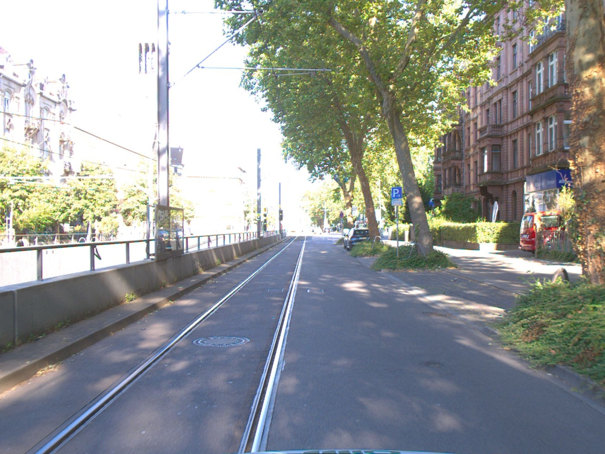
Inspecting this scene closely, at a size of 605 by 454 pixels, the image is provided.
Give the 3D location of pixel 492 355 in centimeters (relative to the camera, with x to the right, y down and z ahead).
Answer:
(236, 151, 751)

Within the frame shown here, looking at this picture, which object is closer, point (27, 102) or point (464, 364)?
point (464, 364)

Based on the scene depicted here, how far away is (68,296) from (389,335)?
15.0 feet

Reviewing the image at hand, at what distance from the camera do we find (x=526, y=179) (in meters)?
40.1

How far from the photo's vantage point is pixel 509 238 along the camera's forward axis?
35.7m

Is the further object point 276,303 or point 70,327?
point 276,303

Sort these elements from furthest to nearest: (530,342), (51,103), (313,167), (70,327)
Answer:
(51,103)
(313,167)
(70,327)
(530,342)

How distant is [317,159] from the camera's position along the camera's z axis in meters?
56.4

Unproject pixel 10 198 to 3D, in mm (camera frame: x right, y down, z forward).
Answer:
(-20248, -1909, 42975)

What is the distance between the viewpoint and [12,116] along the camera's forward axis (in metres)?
63.9

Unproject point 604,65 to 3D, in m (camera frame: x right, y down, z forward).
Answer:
(4.03, -2.06, 8.04)

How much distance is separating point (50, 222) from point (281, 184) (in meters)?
30.0

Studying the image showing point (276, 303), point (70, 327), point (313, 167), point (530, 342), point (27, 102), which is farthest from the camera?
point (27, 102)

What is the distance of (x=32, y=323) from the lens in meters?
7.56

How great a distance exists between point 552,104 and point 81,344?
35.1m

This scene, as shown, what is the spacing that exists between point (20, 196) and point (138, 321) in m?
39.0

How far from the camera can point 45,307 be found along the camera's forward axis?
7.97m

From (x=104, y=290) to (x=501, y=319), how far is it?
21.9ft

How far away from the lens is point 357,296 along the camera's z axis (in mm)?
13706

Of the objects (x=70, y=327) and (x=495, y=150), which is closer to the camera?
(x=70, y=327)

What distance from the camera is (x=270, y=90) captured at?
36610 millimetres

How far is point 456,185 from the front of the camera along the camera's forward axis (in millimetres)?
62735

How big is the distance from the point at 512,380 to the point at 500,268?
14.6 metres
